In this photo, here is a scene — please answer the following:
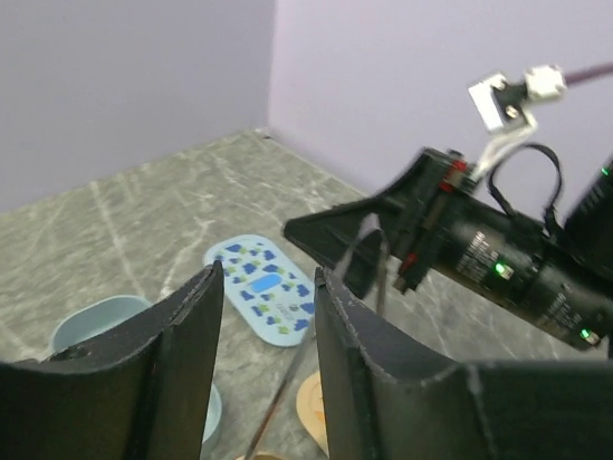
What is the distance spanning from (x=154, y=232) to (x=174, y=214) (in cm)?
4.6

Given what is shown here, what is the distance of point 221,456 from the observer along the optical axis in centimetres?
38.4

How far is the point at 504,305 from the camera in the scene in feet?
0.954

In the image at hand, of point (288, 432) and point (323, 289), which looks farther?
point (288, 432)

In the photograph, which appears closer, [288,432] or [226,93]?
[288,432]

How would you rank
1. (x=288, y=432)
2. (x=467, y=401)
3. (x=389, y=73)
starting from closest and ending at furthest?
(x=467, y=401), (x=288, y=432), (x=389, y=73)

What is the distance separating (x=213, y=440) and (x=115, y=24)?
54.0cm

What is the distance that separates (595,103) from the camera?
1.666 ft

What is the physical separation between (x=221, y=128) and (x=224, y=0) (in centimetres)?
22.5

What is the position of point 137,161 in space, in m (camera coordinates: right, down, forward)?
(-0.283, -0.116, 0.720)

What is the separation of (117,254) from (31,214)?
6.05 inches

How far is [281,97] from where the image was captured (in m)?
0.851

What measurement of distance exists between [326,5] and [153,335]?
0.726 m

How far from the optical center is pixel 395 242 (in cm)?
27.0

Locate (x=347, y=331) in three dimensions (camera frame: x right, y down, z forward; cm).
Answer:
(0.8, 2.1, 9.1)

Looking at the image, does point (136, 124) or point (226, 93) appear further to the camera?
point (226, 93)

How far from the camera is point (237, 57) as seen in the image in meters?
0.764

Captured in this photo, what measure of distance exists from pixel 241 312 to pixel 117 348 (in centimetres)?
43.3

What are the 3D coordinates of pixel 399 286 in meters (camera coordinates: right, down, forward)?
(0.062, 0.038, 0.296)

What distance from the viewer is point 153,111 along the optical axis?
2.276 feet

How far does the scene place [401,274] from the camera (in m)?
0.294

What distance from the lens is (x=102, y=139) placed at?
0.652 m

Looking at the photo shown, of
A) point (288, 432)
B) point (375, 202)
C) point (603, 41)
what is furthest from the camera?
point (603, 41)
